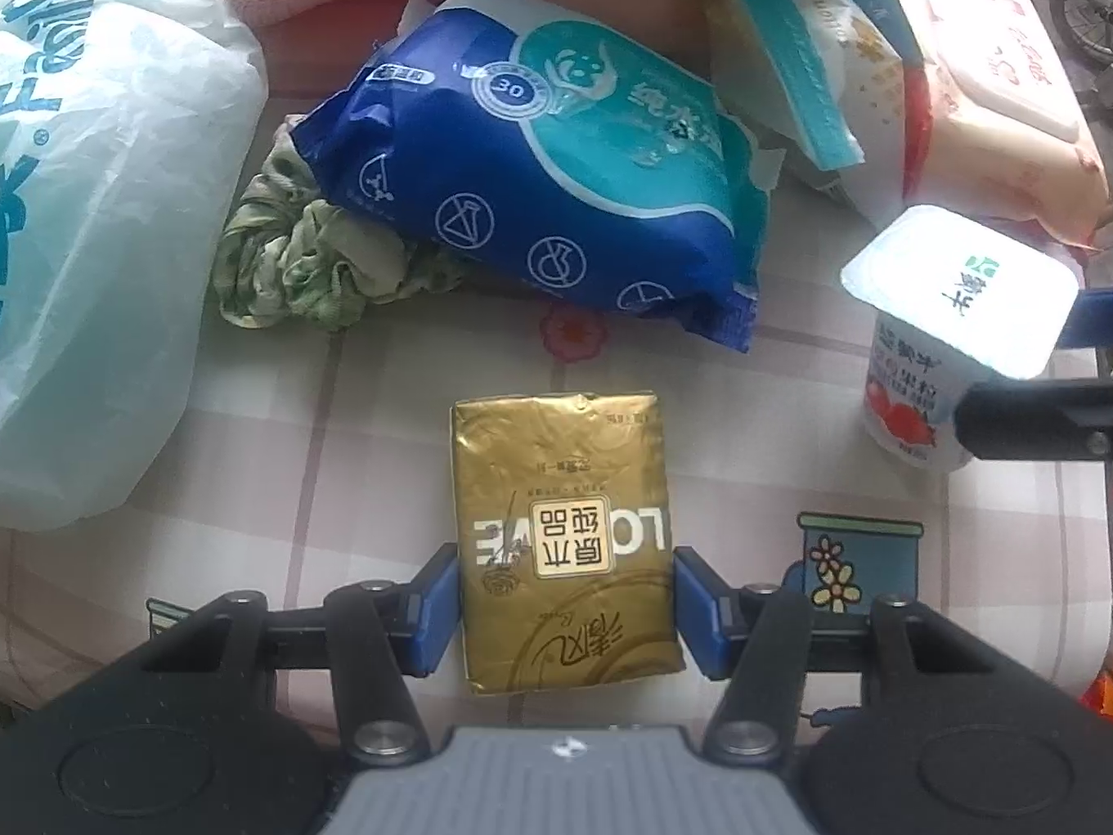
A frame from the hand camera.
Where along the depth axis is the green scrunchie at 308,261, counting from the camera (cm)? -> The camera is 16.7cm from the green scrunchie at 308,261.
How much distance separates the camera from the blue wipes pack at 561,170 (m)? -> That's 0.149m.
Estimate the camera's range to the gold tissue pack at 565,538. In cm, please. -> 14.3cm.
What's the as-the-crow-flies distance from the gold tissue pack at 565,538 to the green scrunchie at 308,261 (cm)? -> About 11.0cm.
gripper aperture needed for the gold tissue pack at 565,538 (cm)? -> It's about 5.1cm across.
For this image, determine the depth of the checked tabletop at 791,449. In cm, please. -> Somewhere near 19.7cm.
